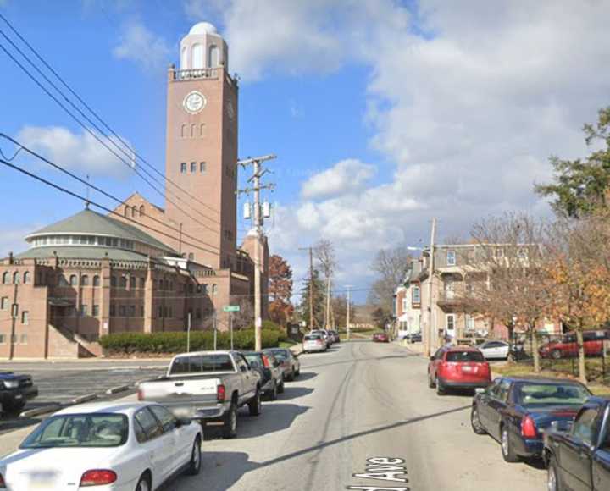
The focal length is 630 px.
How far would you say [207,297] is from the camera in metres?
74.7

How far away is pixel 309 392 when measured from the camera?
22109 millimetres

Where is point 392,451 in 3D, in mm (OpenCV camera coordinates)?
(1554, 3657, 11164)

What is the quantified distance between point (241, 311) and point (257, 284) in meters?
38.8

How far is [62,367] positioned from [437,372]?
1133 inches

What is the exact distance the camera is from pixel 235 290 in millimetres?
78062

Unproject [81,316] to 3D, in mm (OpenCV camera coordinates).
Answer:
(-20458, 6483, 57719)

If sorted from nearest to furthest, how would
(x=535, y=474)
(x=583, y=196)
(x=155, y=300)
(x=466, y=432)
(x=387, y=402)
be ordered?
(x=535, y=474) → (x=466, y=432) → (x=387, y=402) → (x=583, y=196) → (x=155, y=300)

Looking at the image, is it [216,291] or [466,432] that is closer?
[466,432]

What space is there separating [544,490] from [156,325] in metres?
58.0

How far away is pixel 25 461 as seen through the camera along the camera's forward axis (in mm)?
6648

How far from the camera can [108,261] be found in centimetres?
5931

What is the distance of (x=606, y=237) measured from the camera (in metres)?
19.5

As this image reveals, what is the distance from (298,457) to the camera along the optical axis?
10609 millimetres

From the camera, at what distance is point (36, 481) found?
254 inches

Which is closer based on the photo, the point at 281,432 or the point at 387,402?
the point at 281,432

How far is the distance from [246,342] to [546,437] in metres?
47.6

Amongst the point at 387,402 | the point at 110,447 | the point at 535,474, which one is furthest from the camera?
the point at 387,402

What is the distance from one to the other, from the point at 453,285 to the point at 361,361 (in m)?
7.42

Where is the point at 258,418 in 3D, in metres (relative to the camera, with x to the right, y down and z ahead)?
(-1.15, 4.33, 15.73)

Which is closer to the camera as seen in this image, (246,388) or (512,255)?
(246,388)

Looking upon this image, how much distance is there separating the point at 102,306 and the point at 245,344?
14246mm

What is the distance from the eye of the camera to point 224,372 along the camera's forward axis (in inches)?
553
